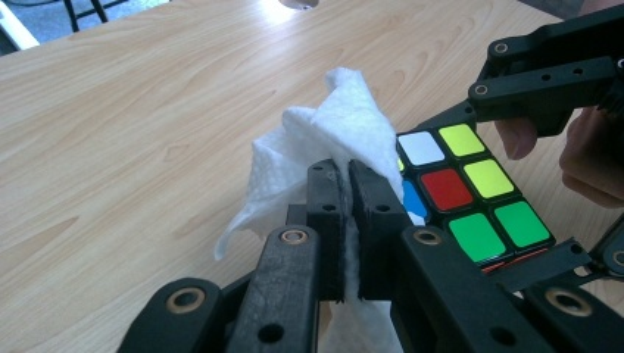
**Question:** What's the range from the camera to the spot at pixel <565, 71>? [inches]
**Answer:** 4.9 in

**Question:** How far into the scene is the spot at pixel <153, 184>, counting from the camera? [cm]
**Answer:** 21.8 cm

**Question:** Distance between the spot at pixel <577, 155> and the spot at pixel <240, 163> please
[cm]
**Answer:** 20.2 cm

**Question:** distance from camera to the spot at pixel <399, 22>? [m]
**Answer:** 0.377 m

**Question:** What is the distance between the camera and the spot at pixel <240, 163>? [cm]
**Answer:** 23.5 cm

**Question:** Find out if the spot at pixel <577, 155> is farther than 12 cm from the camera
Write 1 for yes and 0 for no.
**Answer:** 1

